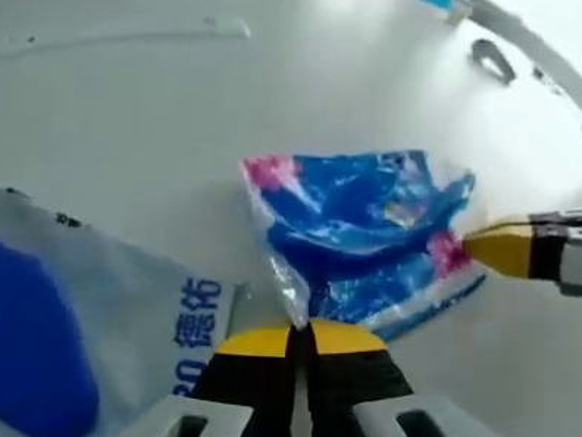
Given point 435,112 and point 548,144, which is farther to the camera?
point 548,144

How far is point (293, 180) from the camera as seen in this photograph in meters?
0.152

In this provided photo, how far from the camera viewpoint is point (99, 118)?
16.4 centimetres

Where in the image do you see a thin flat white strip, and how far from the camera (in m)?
(108,38), 0.217 m

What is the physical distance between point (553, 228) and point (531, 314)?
74mm

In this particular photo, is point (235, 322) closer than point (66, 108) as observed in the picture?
Yes

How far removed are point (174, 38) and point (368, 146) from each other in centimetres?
20.0

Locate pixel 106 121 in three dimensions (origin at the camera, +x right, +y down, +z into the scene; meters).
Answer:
(-0.117, -0.059, 0.165)

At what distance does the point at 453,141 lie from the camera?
0.849ft

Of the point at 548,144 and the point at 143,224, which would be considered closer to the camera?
the point at 143,224

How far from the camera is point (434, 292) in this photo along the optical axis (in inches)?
6.02

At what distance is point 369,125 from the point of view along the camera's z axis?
0.756ft

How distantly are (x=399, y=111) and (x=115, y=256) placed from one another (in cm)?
25.2

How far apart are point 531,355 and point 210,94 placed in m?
0.287

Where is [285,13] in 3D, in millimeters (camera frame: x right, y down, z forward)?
(-7, -259, 337)

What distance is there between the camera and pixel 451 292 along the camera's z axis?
15.6 centimetres

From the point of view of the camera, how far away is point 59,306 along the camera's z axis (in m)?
0.095

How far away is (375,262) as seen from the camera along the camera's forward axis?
14.1 cm

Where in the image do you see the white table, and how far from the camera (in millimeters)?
(159, 93), 191 millimeters
